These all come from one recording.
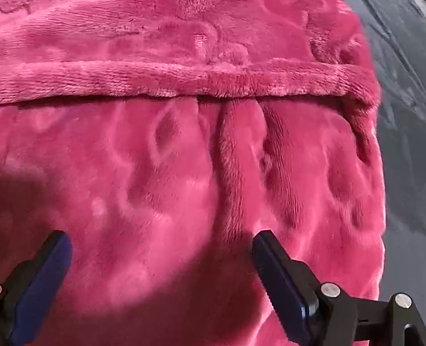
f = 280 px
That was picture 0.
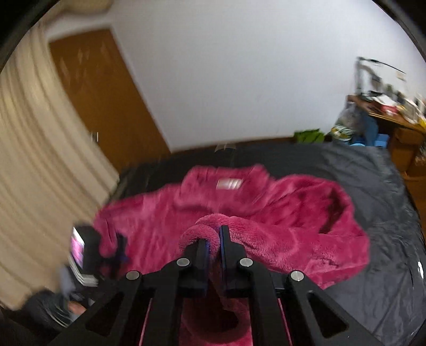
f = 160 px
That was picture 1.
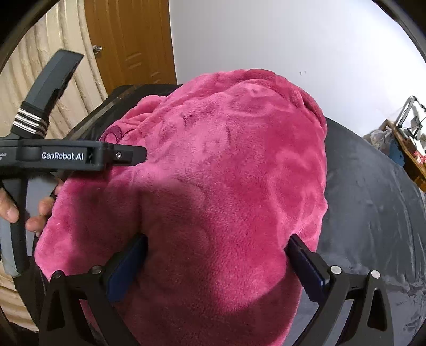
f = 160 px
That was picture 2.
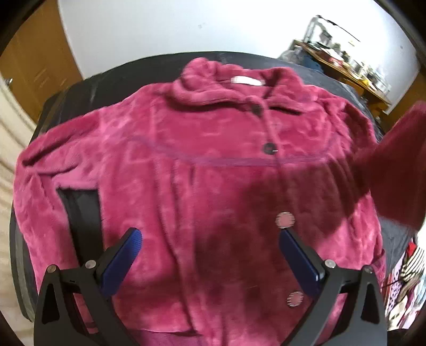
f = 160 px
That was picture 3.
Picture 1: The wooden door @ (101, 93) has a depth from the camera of 1.125 m.
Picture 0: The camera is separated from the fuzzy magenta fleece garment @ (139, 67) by 0.150 m.
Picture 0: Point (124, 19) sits 0.159 m from the camera.
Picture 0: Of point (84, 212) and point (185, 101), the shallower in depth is point (84, 212).
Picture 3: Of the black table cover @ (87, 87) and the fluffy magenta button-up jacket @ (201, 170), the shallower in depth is the fluffy magenta button-up jacket.
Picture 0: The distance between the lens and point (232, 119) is 0.161 m.
